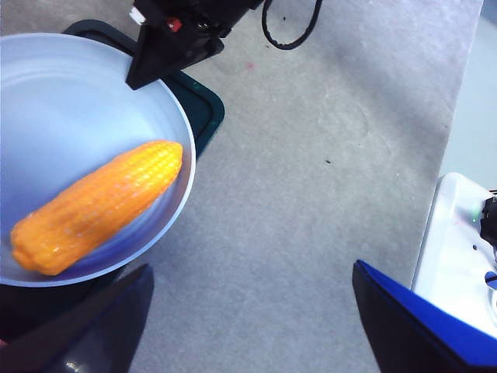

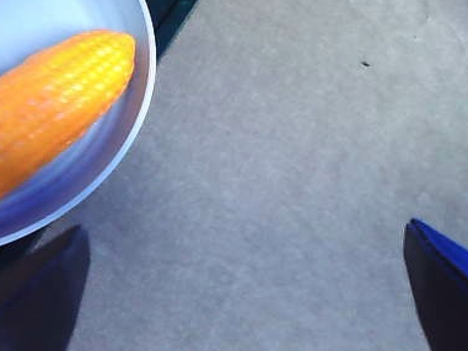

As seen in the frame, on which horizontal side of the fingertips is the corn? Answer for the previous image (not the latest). left
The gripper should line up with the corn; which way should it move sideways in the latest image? left
